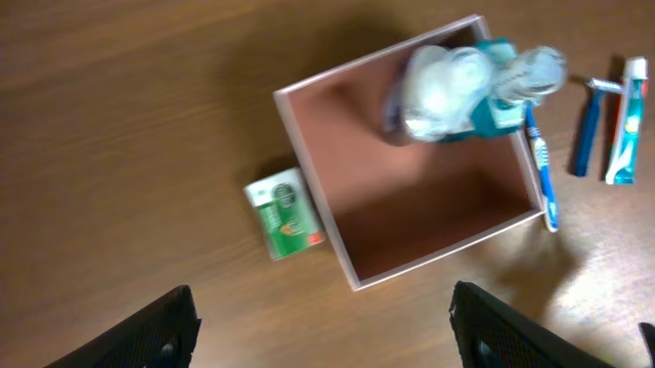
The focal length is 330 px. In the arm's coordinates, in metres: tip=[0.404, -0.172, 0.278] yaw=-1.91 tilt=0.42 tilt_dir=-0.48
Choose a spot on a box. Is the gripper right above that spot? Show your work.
Box: at (415, 199)
Where the gripper would land: (312, 205)
Gap right in the picture ≈ 0.120 m
Gap up in the picture ≈ 0.005 m
Picture right, in the arm's axes = (cos(yaw), sin(yaw)) = (cos(-1.91), sin(-1.91)) = (-0.333, -0.943)
Picture up, in the arm's axes = (-sin(yaw), cos(yaw)) = (0.943, -0.333)
Move = gap right * picture right + gap up * picture up = 0.120 * (-0.333, -0.943) + 0.005 * (0.943, -0.333) = (-0.035, -0.115) m
Goal = tip + move = (0.404, -0.172) + (-0.035, -0.115) = (0.369, -0.287) m
Length of the move = sqrt((-0.035)^2 + (-0.115)^2) = 0.120 m
Lined up (within 0.02 m)? 0.120 >= 0.02, so no
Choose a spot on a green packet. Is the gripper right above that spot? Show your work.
Green packet: at (276, 193)
Where the gripper would land: (312, 205)
Gap right in the picture ≈ -0.038 m
Gap up in the picture ≈ 0.013 m
Picture right, in the arm's axes = (cos(yaw), sin(yaw)) = (cos(-1.91), sin(-1.91)) = (-0.333, -0.943)
Picture up, in the arm's axes = (-sin(yaw), cos(yaw)) = (0.943, -0.333)
Move = gap right * picture right + gap up * picture up = -0.038 * (-0.333, -0.943) + 0.013 * (0.943, -0.333) = (0.025, 0.032) m
Goal = tip + move = (0.404, -0.172) + (0.025, 0.032) = (0.429, -0.140) m
Length of the move = sqrt(0.025^2 + 0.032^2) = 0.041 m
Lined up (within 0.02 m)? 0.041 >= 0.02, so no
